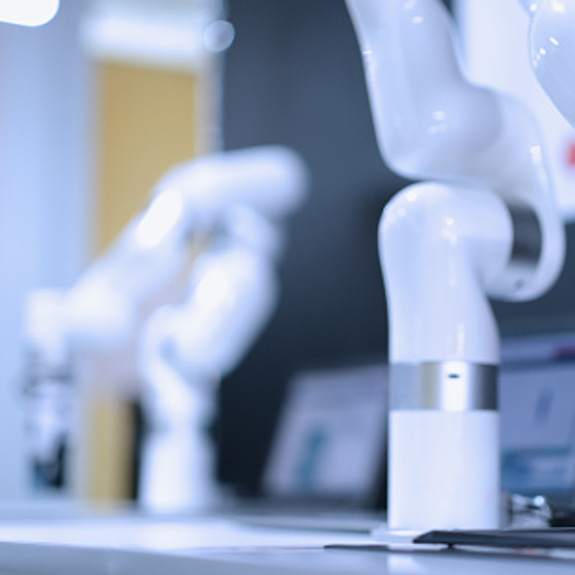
### The silver metal ring near 443,386 is how far from the camera, in centimeters? Roughly is fine. Just the number.
200

### How far are the white plastic housing near 443,271 and the spot at pixel 367,146 from each other, in centimeters? Roughly is fine. Just the number.
133

### Hey, which is nearer the camera, the white plastic housing near 443,271 or the laptop computer near 555,402?
white plastic housing

### Between the spot at pixel 524,386 and the spot at pixel 419,94, what's closest to the camera?
spot at pixel 419,94

